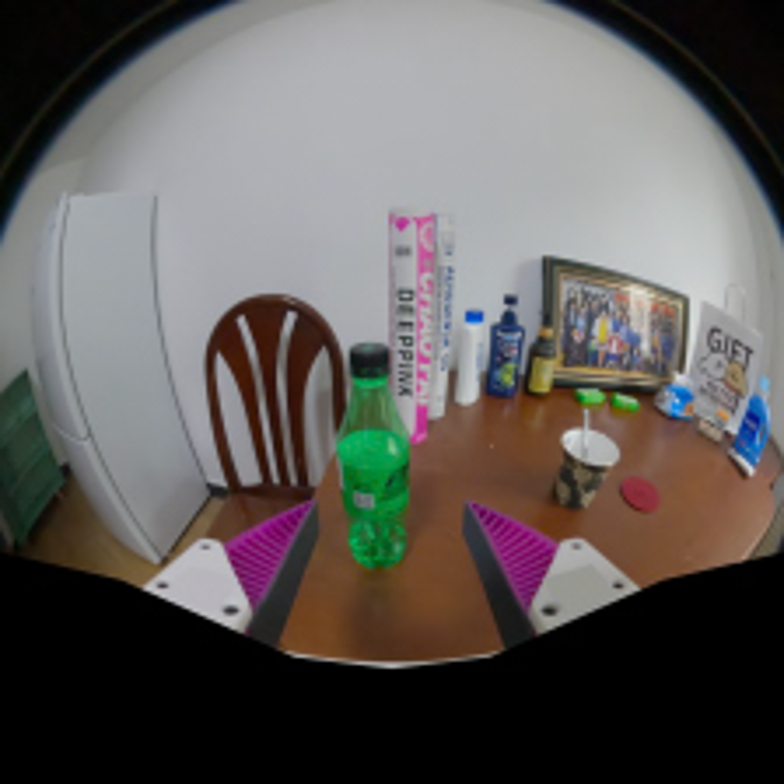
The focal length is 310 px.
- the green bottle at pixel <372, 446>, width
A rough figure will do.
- 57 mm.
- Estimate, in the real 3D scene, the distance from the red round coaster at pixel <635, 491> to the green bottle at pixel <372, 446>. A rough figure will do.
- 466 mm.
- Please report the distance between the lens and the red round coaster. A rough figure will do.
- 371 mm.
